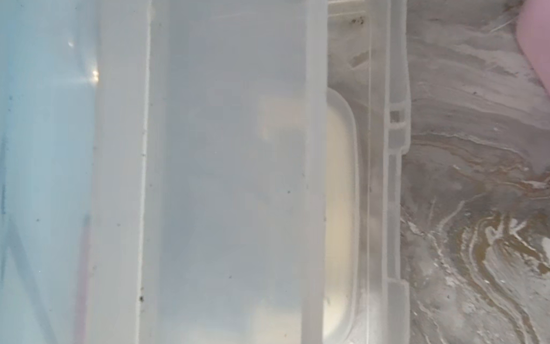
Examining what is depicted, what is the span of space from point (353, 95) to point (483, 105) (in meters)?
0.071

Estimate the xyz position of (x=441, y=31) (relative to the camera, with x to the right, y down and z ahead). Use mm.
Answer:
(94, -73, 205)

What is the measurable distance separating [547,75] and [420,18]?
7.3 cm

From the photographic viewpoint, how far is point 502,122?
186 millimetres

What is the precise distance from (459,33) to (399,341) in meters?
0.162

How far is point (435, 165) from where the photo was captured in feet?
0.636

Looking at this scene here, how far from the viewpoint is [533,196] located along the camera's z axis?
0.574 feet

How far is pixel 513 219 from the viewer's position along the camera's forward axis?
0.176m

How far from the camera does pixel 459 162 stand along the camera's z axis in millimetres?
190

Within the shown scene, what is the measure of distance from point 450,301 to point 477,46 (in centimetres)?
13.0

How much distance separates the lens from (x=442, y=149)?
0.636 ft

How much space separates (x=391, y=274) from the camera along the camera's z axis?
0.191 m

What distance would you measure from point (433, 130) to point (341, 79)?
2.35 inches

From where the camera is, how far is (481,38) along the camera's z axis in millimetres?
197

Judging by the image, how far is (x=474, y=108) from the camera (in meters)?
0.192

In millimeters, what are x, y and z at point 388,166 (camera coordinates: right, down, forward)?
(65, -3, 201)

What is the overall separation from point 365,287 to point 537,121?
0.402 feet

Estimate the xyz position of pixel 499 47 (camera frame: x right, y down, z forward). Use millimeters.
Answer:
(122, -63, 193)
